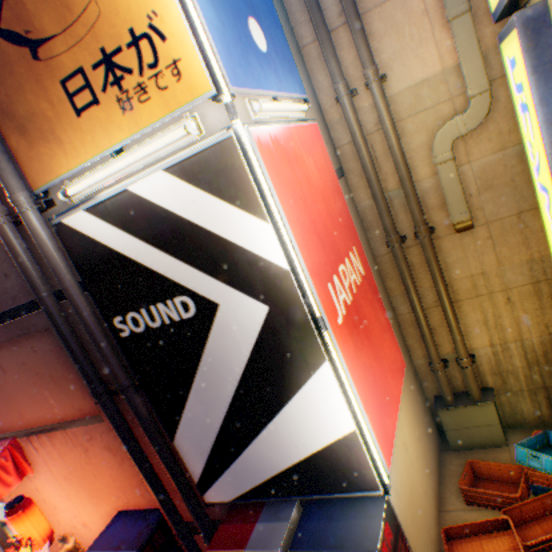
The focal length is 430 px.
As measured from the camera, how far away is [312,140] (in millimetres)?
6101

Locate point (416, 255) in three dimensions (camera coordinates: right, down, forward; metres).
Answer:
(2.51, -0.35, 7.53)

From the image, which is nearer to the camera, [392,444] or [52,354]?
[392,444]

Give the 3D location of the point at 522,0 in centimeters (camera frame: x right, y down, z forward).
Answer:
(283, -314, 496)

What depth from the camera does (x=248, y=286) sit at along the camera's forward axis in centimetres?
453

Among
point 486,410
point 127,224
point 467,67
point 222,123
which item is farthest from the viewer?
point 486,410

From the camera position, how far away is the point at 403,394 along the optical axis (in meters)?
6.97

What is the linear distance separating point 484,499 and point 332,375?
425 cm

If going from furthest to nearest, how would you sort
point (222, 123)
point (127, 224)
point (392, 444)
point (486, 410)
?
point (486, 410) → point (392, 444) → point (127, 224) → point (222, 123)

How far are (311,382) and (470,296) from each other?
4.20 meters

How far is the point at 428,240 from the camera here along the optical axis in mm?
7032

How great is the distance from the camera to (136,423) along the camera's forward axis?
6.22m

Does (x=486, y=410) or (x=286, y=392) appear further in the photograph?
(x=486, y=410)

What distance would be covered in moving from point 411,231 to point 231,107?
4.44 meters

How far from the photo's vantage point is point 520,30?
4547 millimetres

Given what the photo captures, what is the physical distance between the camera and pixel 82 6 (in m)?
4.14

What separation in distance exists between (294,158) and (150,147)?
5.64 feet

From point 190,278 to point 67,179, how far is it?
6.25 feet

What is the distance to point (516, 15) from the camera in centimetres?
452

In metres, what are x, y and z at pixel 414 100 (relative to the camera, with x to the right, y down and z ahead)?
(2.17, -2.73, 6.76)

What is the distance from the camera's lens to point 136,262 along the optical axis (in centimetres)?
494

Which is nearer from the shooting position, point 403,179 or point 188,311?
point 188,311

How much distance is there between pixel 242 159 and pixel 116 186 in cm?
154
